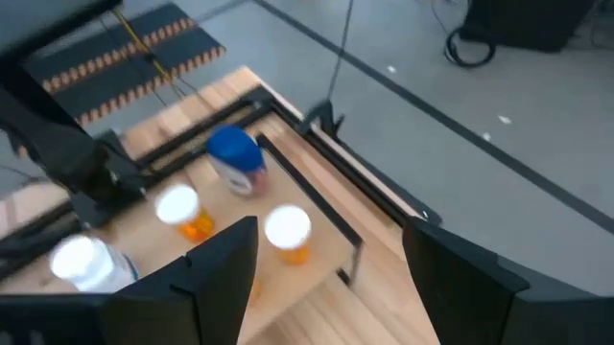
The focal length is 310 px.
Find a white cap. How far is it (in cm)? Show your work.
Pixel: (286, 221)
Edge pixels: (264, 227), (310, 227)
Apparent size = 310 - 264 = 46 px
Real size ≈ 4.6 cm
Distance = focal length * real size / apparent size = 310 * 4.6 / 46 = 31.0 cm
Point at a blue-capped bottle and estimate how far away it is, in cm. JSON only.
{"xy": [237, 161], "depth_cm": 34.0}
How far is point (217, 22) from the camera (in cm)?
255.3
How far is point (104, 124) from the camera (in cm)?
191.1
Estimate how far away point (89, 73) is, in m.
2.207
